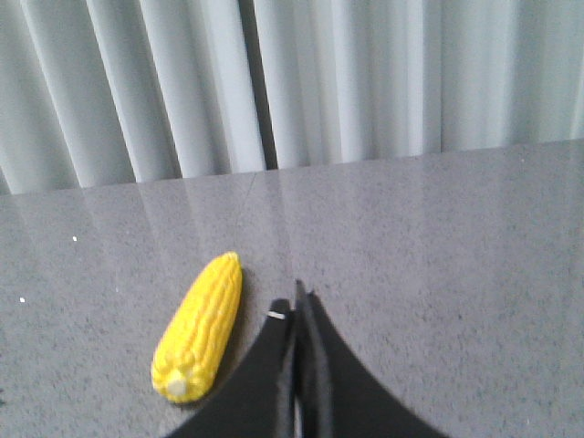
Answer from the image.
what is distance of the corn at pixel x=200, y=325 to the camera approximately 34.5 cm
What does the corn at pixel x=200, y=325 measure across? approximately 4.8 cm
